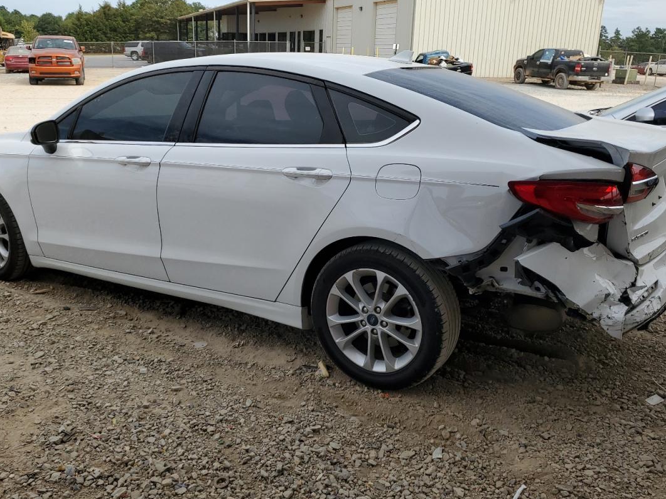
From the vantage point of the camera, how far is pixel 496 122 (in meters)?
3.06

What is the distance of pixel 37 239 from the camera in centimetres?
439

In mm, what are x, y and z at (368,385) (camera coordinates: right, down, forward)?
(180, 691, 3344)

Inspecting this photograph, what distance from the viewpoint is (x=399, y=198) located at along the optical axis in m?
3.01

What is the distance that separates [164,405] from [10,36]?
45788 mm

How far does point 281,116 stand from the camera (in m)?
3.44

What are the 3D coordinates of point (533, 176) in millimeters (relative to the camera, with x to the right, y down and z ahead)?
(835, -305, 2777)

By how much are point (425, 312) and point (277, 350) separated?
3.74 feet

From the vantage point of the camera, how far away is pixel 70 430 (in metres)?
2.95

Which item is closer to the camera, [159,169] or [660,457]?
[660,457]

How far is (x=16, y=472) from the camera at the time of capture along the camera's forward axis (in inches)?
104

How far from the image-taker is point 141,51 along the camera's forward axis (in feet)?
127

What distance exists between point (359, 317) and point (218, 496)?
110cm

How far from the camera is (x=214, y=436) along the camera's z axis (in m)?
2.96

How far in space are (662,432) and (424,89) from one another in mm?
1959

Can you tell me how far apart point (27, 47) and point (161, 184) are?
3115 centimetres

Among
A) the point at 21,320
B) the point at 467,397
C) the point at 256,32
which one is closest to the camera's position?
the point at 467,397

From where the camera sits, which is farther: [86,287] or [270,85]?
[86,287]

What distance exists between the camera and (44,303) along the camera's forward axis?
4.39 meters

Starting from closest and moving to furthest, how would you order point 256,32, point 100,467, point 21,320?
point 100,467 < point 21,320 < point 256,32

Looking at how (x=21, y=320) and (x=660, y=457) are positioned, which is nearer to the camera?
(x=660, y=457)

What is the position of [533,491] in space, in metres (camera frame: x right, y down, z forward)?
(0.80, 0.96, 2.64)

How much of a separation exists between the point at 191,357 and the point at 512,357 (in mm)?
1800
